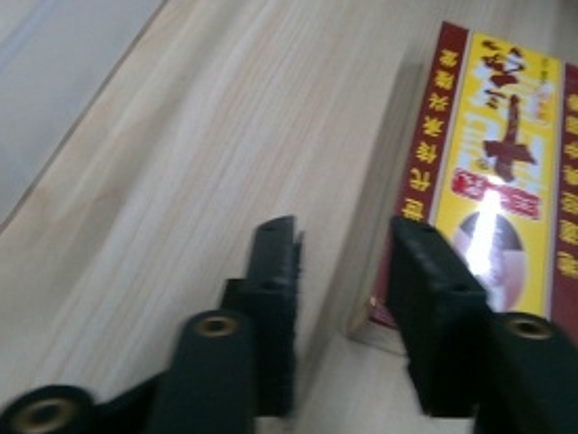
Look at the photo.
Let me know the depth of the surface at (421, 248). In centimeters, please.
8.6
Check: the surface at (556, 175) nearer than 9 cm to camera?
No.
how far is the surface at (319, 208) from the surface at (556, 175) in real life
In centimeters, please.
7.6
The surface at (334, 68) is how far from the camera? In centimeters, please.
18.4
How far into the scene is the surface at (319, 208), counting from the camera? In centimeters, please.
15.5
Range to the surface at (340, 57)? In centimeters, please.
18.7
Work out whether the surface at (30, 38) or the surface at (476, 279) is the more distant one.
surface at (30, 38)
